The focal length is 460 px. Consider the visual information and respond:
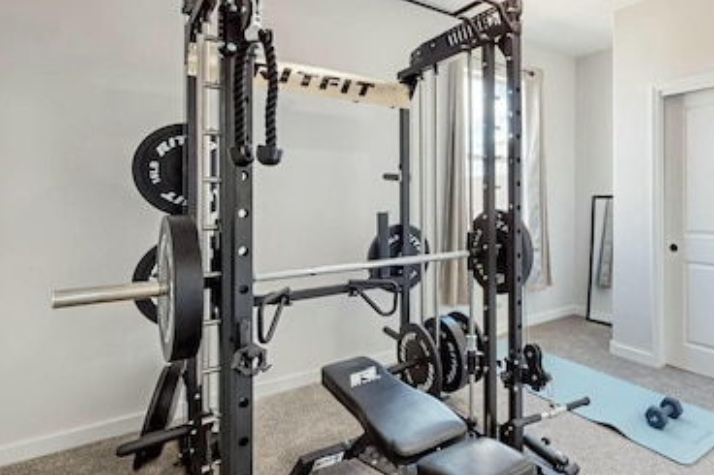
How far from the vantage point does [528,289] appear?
4312mm

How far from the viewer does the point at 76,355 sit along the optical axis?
8.89 ft

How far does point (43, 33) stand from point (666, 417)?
3.80 metres

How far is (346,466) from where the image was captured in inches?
93.2

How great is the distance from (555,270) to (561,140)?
1368mm

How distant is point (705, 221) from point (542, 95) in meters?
1.88

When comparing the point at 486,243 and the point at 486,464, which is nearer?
the point at 486,464

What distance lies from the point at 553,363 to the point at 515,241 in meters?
1.90

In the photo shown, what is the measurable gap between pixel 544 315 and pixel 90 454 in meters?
3.72

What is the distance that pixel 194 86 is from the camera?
2.22m

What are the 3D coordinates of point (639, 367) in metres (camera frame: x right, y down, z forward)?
(2.15, 0.97, 3.27)

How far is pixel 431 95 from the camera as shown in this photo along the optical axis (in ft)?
11.6

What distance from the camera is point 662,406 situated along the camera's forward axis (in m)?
2.42

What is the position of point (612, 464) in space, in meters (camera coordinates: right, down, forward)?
(1.24, 1.08, 2.14)

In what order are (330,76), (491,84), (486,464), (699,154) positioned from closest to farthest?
(486,464) → (491,84) → (330,76) → (699,154)

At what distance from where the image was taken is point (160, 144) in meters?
2.33

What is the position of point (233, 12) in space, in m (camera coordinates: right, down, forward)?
(-0.35, -0.67, 1.39)

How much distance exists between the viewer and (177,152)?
2.34m

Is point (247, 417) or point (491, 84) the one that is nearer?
point (247, 417)

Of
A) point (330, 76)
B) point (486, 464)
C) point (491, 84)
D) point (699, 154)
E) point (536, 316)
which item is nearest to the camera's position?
point (486, 464)

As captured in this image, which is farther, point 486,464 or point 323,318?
point 323,318

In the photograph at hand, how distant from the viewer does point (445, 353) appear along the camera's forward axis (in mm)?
2494

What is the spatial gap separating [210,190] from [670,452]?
2.46 m
